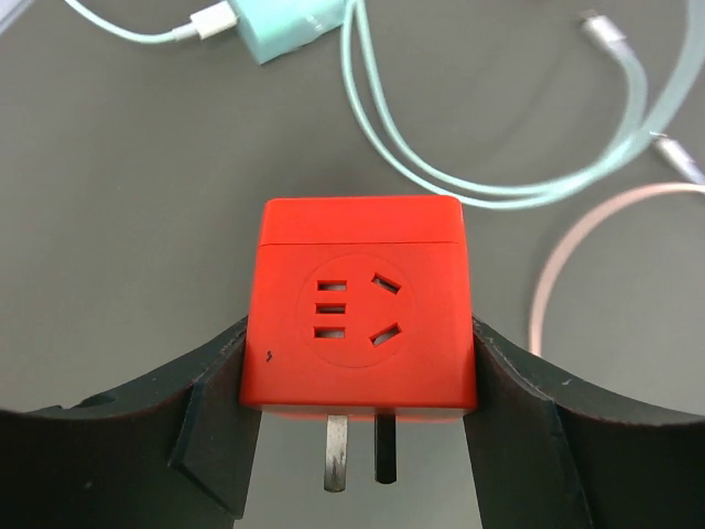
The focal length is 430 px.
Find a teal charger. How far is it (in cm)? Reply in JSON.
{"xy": [292, 24], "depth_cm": 17.2}
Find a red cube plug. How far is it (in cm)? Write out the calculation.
Pixel: (358, 320)
Edge pixels: (246, 345), (474, 342)
Apparent size = √((474 − 246)² + (345 − 342)²) = 228 px
Physical size ≈ 5.7 cm
Distance from the camera = focal length × physical size ÷ apparent size = 430 × 5.7 ÷ 228 = 10.8 cm
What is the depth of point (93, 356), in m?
0.174
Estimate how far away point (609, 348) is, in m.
0.204
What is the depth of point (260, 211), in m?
0.187
